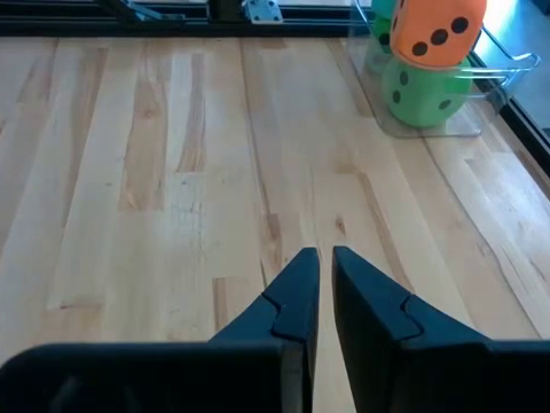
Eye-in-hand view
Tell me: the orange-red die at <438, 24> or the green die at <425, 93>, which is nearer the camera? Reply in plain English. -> Closer: the orange-red die
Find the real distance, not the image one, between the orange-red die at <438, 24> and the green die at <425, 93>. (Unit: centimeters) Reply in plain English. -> That's roughly 7.9 centimeters.
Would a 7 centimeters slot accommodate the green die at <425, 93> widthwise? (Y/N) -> N.
